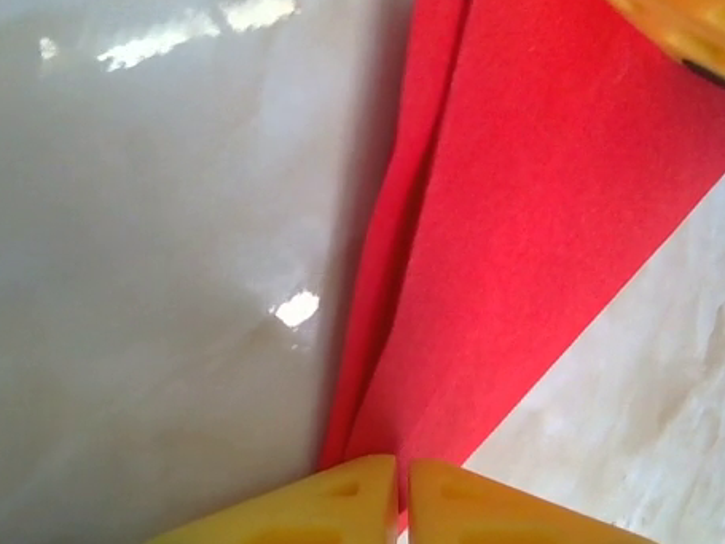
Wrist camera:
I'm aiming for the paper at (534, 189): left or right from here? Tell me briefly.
For the paper at (534, 189), it's right.
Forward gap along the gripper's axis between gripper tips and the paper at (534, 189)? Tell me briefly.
Roughly 2.6 cm.
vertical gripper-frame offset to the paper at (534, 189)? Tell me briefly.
I'd say 3.8 cm up.
